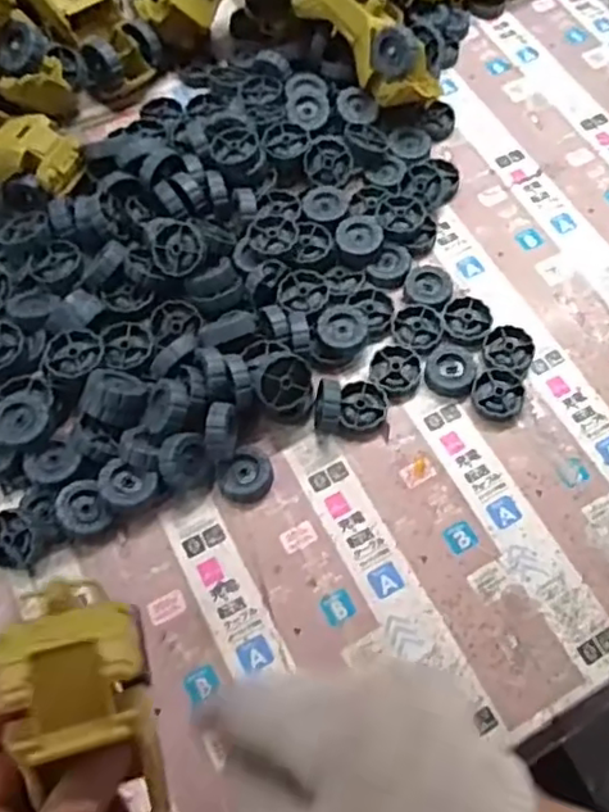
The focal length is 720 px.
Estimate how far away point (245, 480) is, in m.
0.496
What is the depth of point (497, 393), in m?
0.528
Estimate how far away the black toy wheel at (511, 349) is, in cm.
55.0
